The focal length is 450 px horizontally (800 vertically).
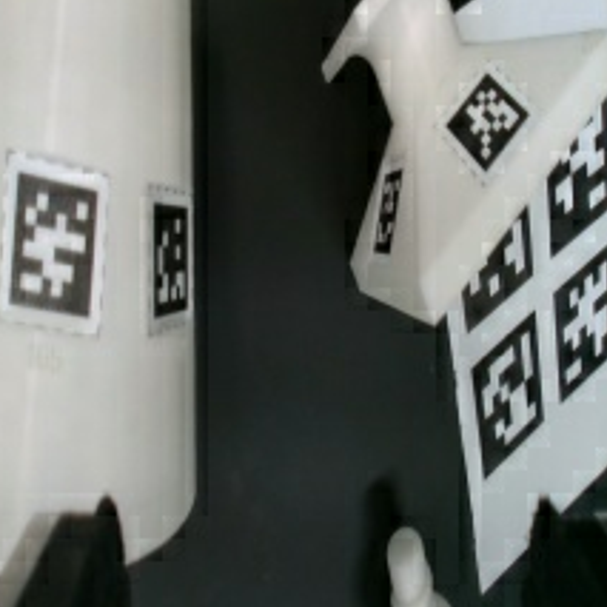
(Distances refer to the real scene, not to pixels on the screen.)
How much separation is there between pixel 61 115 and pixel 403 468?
0.688 ft

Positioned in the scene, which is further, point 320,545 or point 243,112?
point 320,545

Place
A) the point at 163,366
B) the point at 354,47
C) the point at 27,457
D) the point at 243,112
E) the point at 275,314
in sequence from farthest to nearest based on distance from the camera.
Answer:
the point at 275,314, the point at 243,112, the point at 354,47, the point at 163,366, the point at 27,457

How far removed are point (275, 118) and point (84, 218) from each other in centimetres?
10.3

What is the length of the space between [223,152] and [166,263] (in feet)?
0.222

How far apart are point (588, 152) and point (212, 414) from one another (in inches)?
9.30

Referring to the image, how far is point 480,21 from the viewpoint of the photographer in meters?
0.233

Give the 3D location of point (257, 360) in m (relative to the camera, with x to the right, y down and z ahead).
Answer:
(-0.023, 0.016, 0.227)

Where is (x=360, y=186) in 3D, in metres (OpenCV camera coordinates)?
(0.029, -0.033, 0.228)

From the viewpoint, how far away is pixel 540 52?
16.6 centimetres

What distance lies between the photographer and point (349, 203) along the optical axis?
22.8cm

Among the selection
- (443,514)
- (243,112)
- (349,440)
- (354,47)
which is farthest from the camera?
(443,514)

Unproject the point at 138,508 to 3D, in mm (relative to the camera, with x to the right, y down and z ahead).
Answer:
(-50, 35, 136)

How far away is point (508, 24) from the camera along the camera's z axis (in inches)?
9.39

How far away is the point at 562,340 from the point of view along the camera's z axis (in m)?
0.291

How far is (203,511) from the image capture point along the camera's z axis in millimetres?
232

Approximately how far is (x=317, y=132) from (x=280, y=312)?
0.174ft

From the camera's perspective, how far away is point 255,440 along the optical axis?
0.234m

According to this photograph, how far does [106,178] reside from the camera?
5.02 inches

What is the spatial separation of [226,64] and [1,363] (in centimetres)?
11.4

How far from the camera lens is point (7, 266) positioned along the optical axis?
0.395 feet

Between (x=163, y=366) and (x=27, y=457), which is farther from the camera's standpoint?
(x=163, y=366)

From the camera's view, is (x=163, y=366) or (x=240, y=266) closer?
(x=163, y=366)
